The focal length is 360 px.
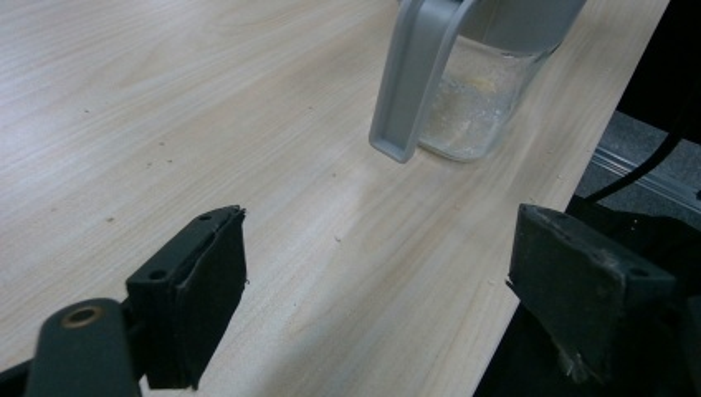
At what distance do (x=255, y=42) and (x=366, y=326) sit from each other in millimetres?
207

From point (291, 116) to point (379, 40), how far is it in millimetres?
108

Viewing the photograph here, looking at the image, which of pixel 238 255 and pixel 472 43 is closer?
pixel 238 255

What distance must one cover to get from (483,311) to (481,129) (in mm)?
89

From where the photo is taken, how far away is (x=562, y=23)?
142 millimetres

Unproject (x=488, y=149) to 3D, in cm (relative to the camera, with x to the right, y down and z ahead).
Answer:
(7.5, -2.7, 19.6)

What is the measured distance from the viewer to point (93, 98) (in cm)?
20.3

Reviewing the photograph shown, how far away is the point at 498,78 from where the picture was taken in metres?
0.16

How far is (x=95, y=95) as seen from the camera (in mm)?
205

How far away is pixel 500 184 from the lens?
19.6 centimetres

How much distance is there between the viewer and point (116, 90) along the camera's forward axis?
0.21 meters

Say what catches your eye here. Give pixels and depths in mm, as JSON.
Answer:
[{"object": "container", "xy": [480, 91], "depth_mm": 165}]

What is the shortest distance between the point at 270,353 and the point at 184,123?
0.13m

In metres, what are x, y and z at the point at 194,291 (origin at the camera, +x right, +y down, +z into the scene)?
(-0.030, 0.018, 0.070)

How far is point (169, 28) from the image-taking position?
0.825 feet

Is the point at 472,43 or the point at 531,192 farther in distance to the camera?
the point at 531,192

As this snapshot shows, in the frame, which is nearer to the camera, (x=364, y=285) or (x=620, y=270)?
(x=620, y=270)

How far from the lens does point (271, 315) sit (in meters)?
0.14
